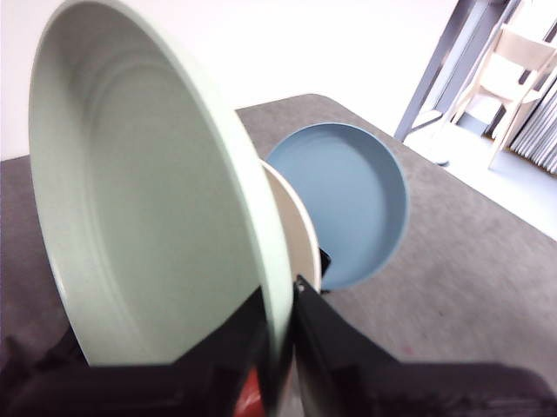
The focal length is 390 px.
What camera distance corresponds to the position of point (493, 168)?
290.8 centimetres

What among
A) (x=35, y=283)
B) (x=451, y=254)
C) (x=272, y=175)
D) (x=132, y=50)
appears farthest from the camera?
(x=451, y=254)

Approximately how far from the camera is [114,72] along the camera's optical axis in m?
0.174

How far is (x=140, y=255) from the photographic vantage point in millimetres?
213

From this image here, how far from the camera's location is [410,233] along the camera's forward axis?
0.662m

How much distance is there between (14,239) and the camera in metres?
0.464

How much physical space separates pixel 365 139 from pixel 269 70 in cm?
45.6

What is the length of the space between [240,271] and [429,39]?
1.419m

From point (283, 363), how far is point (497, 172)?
3.176m

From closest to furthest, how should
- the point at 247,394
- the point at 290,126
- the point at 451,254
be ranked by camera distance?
1. the point at 247,394
2. the point at 451,254
3. the point at 290,126

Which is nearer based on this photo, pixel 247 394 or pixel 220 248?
pixel 247 394

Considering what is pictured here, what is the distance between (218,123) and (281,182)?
8.46 inches

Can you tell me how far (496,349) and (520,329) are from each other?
0.069 metres

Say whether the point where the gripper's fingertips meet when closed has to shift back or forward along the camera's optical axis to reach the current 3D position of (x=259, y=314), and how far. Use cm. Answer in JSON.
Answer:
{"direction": "back", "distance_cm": 2.9}

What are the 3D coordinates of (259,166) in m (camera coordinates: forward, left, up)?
(0.105, 0.007, 0.011)

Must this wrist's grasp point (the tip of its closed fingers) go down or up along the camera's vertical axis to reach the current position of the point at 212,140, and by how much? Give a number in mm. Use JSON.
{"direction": "up", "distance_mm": 52}

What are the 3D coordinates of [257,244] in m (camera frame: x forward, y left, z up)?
(0.097, 0.007, -0.009)

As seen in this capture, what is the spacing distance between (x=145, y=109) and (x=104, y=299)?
4.77 inches

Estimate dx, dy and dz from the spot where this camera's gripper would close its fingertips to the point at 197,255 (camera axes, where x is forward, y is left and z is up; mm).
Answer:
(41, 38, 6)

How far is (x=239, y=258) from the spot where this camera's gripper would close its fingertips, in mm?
27

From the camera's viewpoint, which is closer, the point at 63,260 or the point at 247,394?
the point at 247,394

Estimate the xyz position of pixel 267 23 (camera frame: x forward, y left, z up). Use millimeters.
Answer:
(762, 33, 356)

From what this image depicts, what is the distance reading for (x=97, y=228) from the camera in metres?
0.232

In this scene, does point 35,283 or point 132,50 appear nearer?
point 132,50

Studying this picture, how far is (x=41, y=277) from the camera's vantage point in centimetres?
43.4

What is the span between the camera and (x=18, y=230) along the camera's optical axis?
18.65 inches

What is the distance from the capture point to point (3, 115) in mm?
522
